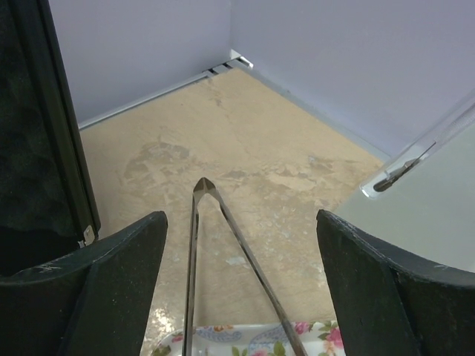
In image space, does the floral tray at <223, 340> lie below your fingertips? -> yes
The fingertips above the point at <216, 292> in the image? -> yes
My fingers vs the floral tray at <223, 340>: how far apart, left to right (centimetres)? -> 1.3 left
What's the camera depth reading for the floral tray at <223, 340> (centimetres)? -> 20.8
